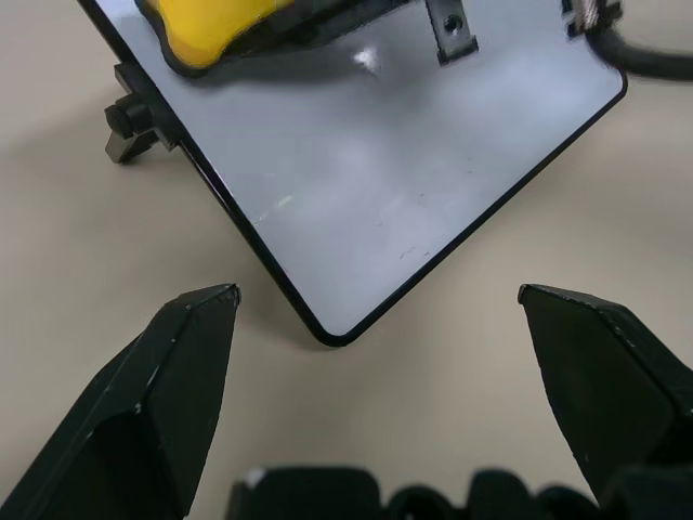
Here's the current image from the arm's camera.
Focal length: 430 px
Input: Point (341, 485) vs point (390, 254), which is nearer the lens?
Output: point (341, 485)
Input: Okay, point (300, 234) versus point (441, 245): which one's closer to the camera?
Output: point (300, 234)
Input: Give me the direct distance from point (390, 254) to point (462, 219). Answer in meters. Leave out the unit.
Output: 0.043
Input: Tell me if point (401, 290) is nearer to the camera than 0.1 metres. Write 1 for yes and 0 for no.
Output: 0
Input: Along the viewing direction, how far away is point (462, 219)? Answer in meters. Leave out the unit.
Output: 0.196
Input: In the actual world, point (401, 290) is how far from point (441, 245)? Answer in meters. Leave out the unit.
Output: 0.029
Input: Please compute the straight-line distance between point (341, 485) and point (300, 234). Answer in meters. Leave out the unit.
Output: 0.112
